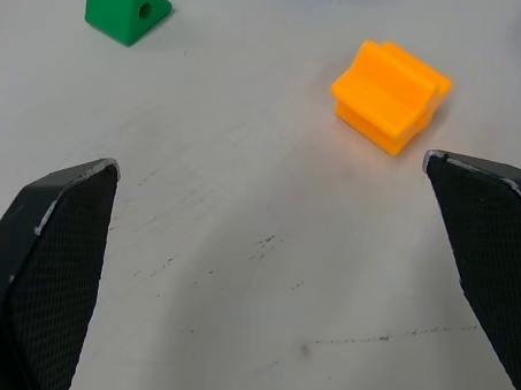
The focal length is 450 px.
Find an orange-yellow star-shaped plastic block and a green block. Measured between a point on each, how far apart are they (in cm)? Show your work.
Orange-yellow star-shaped plastic block: at (389, 93), depth ≈ 15.1 cm
Green block: at (127, 7), depth ≈ 19.0 cm
Offset across the image ≈ 10.5 cm
Depth offset = 19.0 - 15.1 = 3.9 cm
Straight-line distance = √(offset across the image² + depth offset²) = √(10.5² + 3.9²) = 11.2 cm
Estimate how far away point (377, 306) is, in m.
0.13
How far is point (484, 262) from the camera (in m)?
0.08
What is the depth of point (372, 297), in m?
0.13
